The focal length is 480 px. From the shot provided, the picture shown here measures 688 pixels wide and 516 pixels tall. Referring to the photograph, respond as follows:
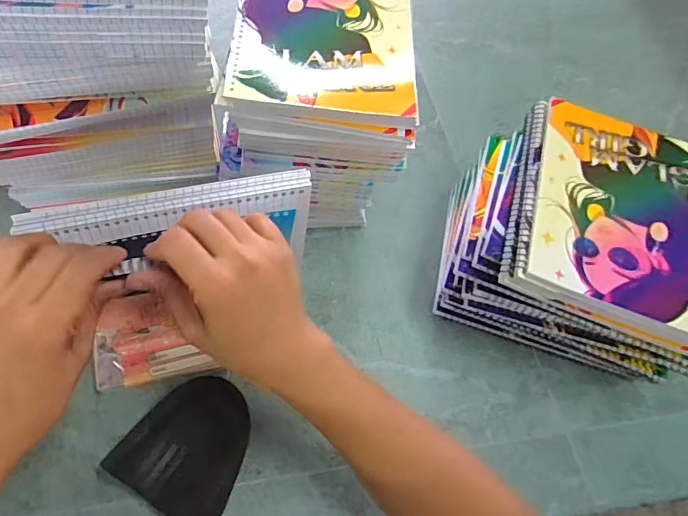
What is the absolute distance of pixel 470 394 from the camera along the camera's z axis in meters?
0.485

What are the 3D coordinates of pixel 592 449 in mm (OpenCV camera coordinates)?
(221, 172, 493)

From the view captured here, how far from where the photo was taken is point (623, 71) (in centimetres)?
73.3

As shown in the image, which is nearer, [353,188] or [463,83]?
[353,188]

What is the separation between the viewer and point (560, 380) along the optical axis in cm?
51.2

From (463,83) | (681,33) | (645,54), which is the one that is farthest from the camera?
(681,33)

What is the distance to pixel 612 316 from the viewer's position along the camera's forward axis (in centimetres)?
40.0

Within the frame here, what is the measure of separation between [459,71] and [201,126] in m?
0.427

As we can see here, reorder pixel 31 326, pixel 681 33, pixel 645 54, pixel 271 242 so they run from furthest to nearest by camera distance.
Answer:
pixel 681 33, pixel 645 54, pixel 271 242, pixel 31 326

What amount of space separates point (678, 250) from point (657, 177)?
7.2 cm

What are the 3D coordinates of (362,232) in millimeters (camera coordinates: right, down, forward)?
(16, -29, 535)

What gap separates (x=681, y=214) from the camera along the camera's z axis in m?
0.444

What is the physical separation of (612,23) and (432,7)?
0.264 meters

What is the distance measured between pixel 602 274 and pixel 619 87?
45.9 centimetres

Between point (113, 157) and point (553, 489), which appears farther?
point (553, 489)

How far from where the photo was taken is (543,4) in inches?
31.13

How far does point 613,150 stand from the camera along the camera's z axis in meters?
0.462

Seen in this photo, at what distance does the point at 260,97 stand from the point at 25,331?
22.3 centimetres

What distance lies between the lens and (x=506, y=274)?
1.308 feet

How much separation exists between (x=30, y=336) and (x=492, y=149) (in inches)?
16.82

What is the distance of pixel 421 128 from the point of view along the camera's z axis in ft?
2.050

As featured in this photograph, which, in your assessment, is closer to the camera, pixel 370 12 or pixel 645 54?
pixel 370 12

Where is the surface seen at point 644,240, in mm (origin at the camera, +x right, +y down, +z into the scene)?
(234, -17, 423)
